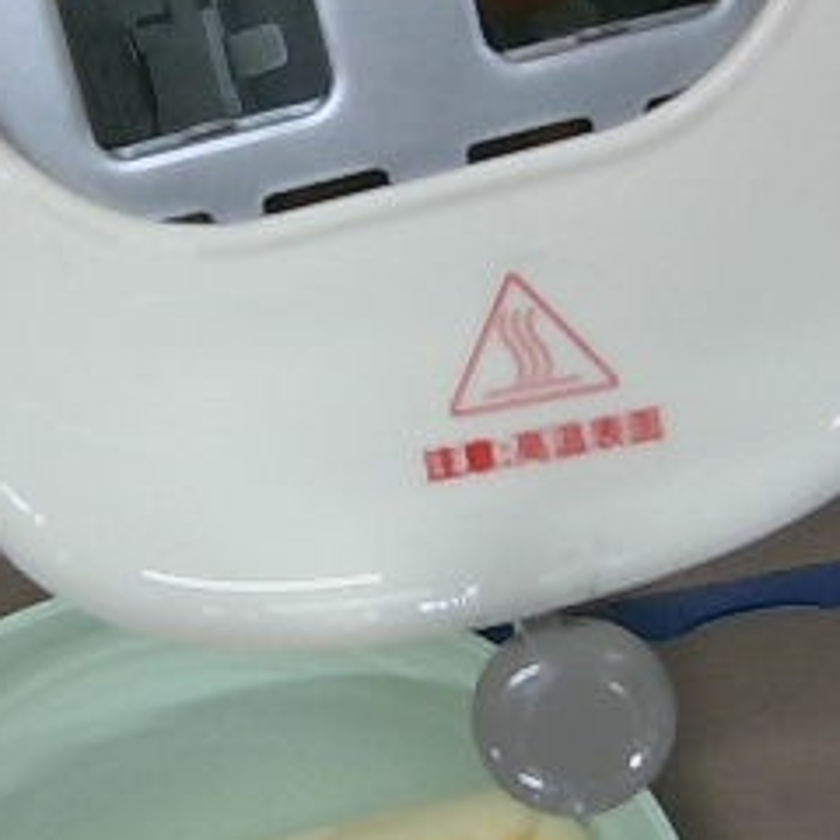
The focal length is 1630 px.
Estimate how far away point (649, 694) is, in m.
0.192
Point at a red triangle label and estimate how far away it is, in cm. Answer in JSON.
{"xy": [530, 358], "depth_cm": 16.7}
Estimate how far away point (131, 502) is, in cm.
17.0
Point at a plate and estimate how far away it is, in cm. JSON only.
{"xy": [57, 754], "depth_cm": 32.8}
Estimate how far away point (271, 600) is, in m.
0.172
